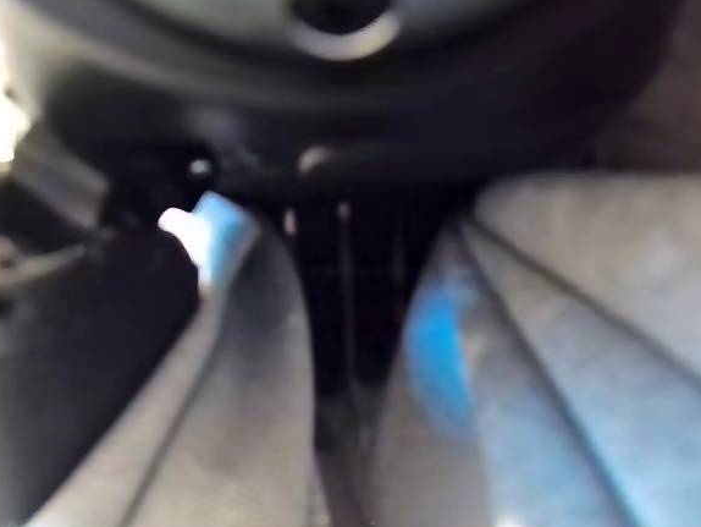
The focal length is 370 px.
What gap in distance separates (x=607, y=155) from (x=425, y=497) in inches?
3.14

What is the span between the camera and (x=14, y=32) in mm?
48

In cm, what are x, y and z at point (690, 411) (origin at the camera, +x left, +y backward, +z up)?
(-4.5, -4.6, -1.9)

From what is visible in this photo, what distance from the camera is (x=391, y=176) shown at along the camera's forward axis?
6.8 centimetres

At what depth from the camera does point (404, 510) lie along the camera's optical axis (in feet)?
0.235

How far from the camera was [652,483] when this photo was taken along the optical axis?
0.141ft

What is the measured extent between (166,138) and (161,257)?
1.9cm

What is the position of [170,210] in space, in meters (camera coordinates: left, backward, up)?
(0.035, -0.072, 0.010)

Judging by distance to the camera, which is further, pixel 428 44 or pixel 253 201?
pixel 253 201

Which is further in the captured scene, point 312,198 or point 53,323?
point 312,198

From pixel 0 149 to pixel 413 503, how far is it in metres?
0.167

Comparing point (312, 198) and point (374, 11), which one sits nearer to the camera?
point (374, 11)

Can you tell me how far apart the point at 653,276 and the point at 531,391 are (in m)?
0.025

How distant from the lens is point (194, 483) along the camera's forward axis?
51mm

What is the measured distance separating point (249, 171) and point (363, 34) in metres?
0.030

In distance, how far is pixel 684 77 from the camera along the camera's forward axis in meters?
0.098

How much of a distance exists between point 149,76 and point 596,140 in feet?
0.247

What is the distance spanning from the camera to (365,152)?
0.205 ft

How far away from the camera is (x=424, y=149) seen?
0.063m

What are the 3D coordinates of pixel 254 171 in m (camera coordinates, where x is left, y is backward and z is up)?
(0.017, -0.067, 0.016)

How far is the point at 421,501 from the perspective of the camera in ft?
0.228
